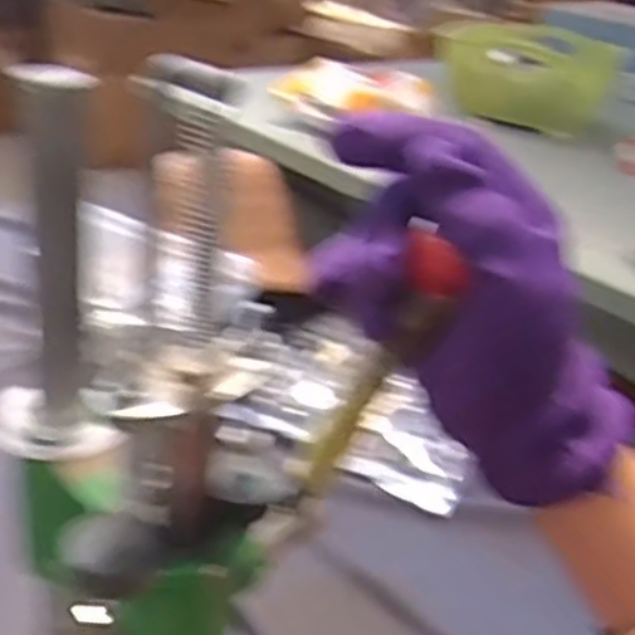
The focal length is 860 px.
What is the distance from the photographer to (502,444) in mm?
320

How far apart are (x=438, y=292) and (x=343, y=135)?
64mm

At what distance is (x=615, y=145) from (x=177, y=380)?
3.109ft

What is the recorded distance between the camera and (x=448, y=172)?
285 millimetres

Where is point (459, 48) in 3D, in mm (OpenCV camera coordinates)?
(201, -380, 1190)

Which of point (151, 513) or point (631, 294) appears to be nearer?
point (151, 513)

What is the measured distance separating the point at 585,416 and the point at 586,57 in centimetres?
101.0

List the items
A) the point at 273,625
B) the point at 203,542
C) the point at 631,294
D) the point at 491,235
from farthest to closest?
the point at 631,294
the point at 273,625
the point at 203,542
the point at 491,235

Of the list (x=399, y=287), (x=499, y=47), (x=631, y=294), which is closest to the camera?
(x=399, y=287)

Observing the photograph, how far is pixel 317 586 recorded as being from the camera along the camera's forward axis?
622mm

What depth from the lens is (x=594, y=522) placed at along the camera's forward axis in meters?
0.325

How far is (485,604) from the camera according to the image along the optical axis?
2.260 ft

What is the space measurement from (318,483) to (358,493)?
31.0cm

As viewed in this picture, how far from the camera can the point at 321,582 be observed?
62.7 cm

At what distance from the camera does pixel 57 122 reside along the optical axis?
343 mm

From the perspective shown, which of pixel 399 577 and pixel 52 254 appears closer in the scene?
pixel 52 254

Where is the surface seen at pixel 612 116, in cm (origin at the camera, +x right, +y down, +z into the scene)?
(37.5, -25.6, 107.9)

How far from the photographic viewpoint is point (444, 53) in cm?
122.7

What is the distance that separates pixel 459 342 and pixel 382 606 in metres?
0.359

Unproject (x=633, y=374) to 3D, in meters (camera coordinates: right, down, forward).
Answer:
(0.295, 0.052, 0.813)

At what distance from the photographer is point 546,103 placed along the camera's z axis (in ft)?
3.749

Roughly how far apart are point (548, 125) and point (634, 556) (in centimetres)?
95.5
